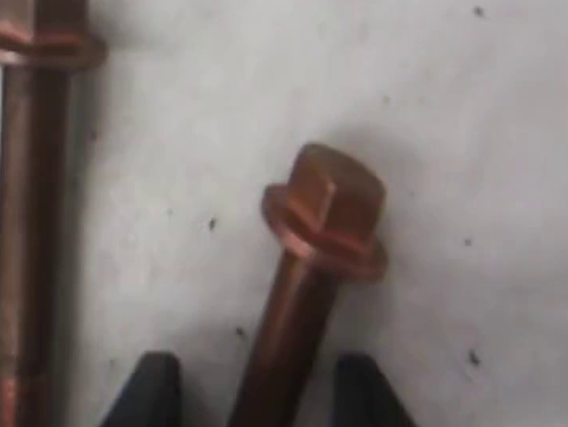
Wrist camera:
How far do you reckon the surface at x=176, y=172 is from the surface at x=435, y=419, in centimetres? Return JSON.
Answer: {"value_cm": 5.4}
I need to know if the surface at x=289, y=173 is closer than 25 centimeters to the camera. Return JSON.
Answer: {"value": true}
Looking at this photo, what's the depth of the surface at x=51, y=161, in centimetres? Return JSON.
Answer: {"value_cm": 10.7}
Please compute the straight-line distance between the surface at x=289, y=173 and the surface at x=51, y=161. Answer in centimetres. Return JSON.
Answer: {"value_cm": 3.3}
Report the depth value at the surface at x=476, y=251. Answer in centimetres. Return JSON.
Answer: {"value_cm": 11.2}
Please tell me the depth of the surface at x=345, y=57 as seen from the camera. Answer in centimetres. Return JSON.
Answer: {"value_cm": 10.5}
